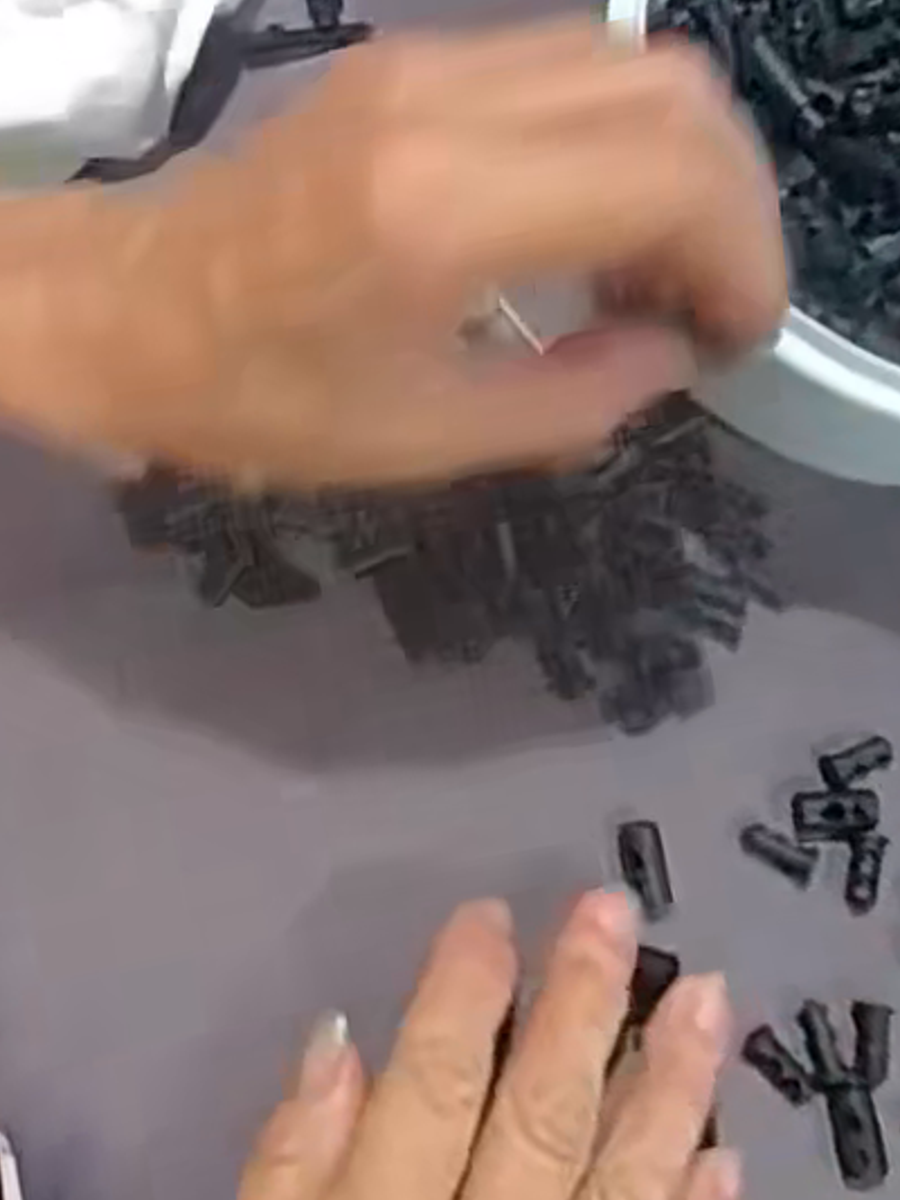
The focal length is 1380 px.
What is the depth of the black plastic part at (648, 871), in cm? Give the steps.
Opposite edges: (635, 819), (653, 923)
Actual span ≈ 2.4 cm
Span in the image = √((653 - 635)² + (923 - 819)²) = 106 px
Depth = focal length · actual span / span in the image = 1380 · 2.4 / 106 = 31.2 cm
